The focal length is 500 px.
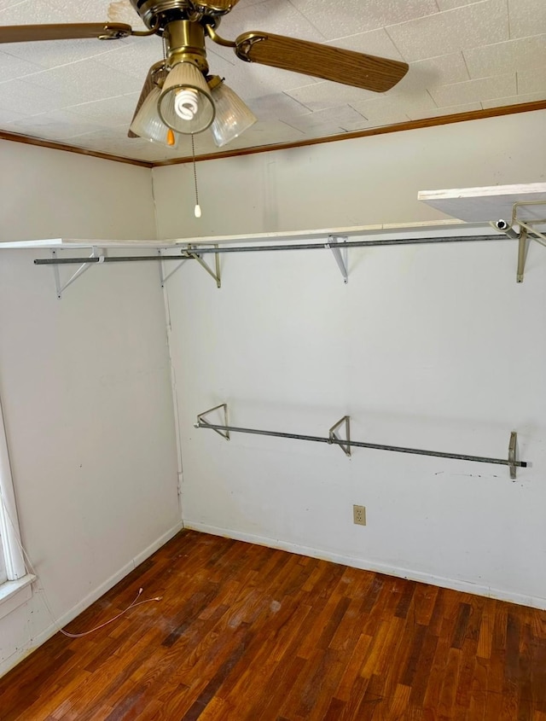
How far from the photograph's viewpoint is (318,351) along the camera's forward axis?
2803 mm

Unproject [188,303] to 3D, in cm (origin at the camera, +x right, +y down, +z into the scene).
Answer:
(-53, -36, 313)

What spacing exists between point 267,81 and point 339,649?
7.82 feet

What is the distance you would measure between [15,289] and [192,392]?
4.21 ft

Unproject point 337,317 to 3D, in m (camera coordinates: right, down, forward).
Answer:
(0.35, -0.23, 2.72)

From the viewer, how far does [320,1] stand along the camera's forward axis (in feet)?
3.89

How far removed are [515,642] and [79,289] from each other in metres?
2.71

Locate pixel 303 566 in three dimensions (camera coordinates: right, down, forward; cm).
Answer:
(18, 122, 296)

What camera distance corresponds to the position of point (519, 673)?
7.02 ft

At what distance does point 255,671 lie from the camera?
7.32 ft

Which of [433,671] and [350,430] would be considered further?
[350,430]

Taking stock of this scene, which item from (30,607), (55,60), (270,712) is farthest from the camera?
(30,607)

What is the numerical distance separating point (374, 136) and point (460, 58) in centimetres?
95

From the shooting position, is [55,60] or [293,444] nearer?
[55,60]

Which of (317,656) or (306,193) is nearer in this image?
(317,656)

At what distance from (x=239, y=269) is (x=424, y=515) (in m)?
1.72

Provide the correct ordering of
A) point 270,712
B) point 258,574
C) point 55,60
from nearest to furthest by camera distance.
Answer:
1. point 55,60
2. point 270,712
3. point 258,574

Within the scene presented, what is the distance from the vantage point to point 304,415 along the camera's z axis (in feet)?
9.59

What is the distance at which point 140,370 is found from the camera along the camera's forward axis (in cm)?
304

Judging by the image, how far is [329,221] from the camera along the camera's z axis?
2.70 meters

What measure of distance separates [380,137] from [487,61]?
0.92 m

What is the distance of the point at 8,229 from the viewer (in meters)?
2.29

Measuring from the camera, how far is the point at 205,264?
2961mm
